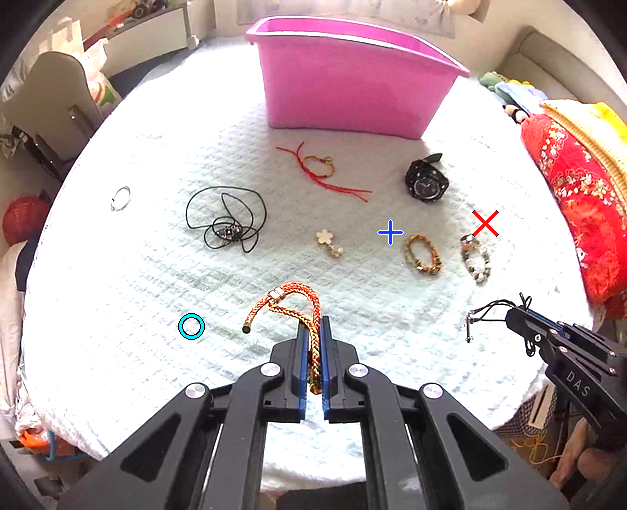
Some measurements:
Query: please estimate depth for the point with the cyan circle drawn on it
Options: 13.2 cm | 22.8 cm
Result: 22.8 cm
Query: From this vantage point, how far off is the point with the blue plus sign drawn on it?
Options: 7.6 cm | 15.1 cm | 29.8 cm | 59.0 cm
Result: 29.8 cm
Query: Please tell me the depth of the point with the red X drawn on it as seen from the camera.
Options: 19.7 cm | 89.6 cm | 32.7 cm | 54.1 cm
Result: 32.7 cm
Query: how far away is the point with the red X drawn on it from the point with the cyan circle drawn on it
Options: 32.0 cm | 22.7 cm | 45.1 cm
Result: 45.1 cm
